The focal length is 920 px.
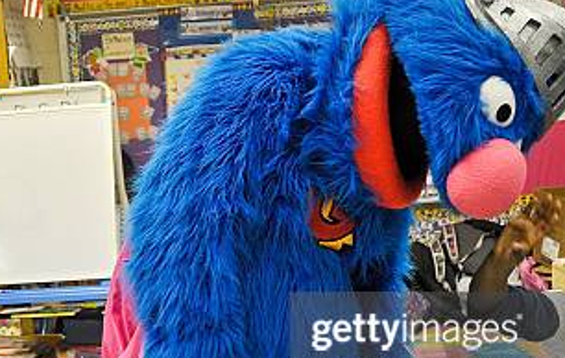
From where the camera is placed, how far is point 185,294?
4.10 ft

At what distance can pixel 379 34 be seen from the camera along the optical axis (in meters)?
1.26

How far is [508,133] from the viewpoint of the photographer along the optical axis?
1.24 m

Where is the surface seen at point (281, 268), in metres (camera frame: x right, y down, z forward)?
(0.00, 0.13, 1.33)

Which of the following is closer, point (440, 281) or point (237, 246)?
point (237, 246)

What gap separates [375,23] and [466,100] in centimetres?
17

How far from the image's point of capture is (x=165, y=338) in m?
1.26

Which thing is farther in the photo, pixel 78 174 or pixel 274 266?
pixel 78 174

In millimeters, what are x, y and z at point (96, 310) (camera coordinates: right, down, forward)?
(-835, 594, 4047)

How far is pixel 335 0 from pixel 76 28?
366cm

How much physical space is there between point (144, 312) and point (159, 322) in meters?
0.03

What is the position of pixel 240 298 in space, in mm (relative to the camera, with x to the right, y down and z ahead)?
(-59, 170, 1303)

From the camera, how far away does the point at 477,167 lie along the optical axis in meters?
1.19

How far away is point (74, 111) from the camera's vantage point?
155 inches

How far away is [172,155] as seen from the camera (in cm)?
132

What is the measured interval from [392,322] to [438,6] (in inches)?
19.6

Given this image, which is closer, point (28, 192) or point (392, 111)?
point (392, 111)

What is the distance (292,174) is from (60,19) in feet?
12.3

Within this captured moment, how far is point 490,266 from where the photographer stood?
1.68 m

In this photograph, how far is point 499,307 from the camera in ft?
5.18

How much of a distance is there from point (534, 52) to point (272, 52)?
356mm
